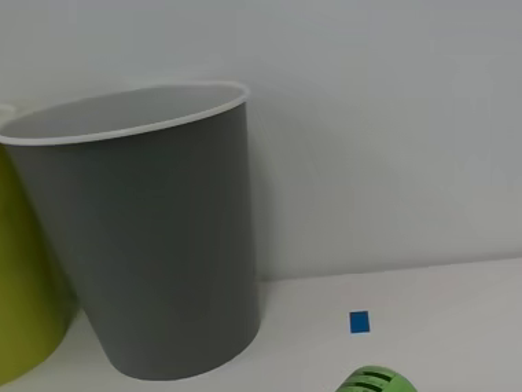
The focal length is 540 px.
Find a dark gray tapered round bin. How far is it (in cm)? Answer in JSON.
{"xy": [153, 216], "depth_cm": 40.2}
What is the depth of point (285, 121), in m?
0.55
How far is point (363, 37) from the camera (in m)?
0.51
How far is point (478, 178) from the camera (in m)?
0.59
